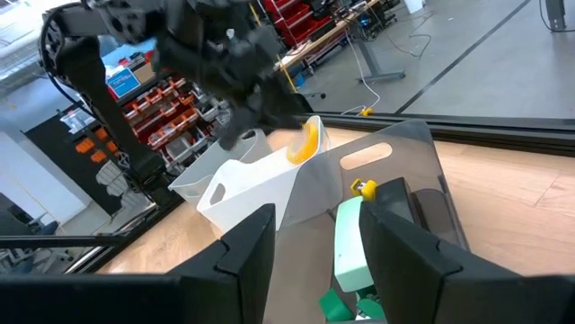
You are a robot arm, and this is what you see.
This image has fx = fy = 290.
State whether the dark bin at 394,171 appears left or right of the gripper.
My answer: right.
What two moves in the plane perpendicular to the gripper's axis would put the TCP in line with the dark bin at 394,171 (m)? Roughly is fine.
Shift 0.10 metres right and 0.06 metres down.
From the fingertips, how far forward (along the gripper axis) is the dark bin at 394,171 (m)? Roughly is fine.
0.19 metres along the approach axis.
